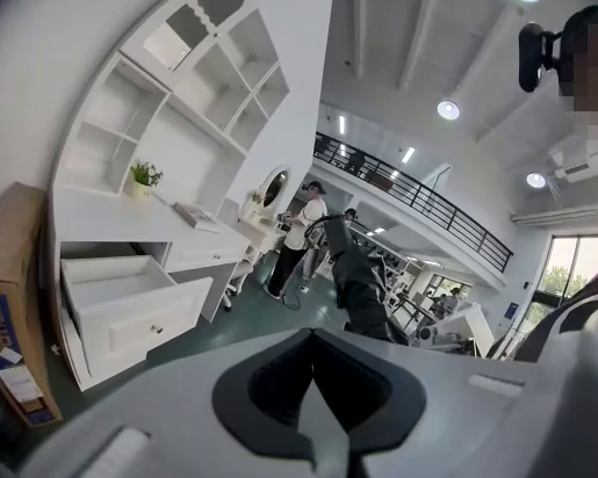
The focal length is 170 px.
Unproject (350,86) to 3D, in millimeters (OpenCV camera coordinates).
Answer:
(1405, -4512, 4073)

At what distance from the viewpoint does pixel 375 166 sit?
184.36 inches

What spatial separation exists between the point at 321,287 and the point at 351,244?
12.296ft

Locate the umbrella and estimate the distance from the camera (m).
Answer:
(358, 281), 0.179 m

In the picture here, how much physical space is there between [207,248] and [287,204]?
2421mm

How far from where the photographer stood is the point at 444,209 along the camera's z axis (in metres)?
4.14

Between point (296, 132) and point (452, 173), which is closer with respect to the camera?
point (296, 132)

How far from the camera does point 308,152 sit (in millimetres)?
2731

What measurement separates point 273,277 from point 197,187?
5.038 ft

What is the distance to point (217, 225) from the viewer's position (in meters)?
0.98

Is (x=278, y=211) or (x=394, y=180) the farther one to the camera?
(x=394, y=180)

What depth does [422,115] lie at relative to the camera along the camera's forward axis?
357.4 cm

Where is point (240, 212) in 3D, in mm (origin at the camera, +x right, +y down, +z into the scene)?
(-666, -300, 1963)

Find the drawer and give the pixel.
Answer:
(116,290)

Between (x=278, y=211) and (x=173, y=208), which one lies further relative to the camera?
(x=278, y=211)

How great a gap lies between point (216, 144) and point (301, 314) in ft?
7.04

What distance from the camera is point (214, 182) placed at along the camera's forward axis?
129.6cm

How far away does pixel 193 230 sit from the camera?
806 millimetres

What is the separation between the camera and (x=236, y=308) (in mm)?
1706
